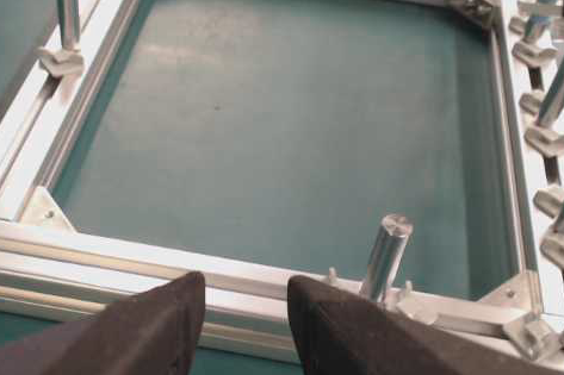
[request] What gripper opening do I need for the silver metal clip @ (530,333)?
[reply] 0.7 in
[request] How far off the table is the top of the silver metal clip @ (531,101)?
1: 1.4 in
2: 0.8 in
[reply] 1
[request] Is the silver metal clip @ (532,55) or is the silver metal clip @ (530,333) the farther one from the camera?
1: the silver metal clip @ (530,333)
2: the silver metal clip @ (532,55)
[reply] 2
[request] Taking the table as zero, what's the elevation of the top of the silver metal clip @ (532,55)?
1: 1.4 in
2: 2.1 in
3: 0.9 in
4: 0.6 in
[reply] 1
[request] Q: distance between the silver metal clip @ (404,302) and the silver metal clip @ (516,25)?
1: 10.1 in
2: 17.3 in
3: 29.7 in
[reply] 1
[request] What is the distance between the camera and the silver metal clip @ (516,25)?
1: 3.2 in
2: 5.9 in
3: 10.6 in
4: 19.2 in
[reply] 4
